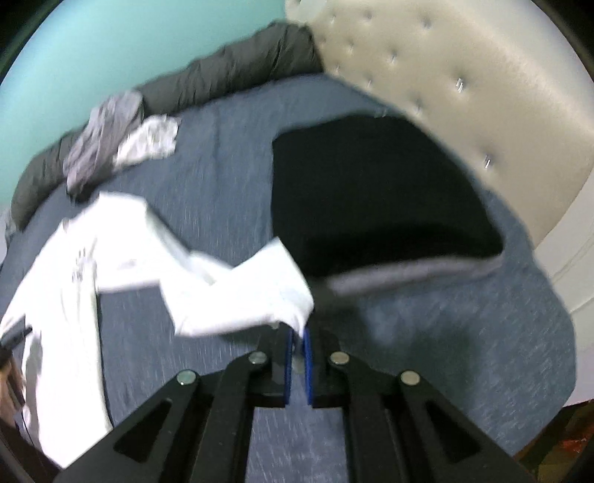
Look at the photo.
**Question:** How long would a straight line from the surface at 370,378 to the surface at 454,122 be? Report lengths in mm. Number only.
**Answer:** 443

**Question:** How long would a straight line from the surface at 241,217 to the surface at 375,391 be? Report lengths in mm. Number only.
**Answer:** 306

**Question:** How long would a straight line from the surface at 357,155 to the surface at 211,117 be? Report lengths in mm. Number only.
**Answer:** 573

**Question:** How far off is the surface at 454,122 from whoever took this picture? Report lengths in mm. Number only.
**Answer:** 291

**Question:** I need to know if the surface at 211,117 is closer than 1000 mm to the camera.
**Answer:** Yes

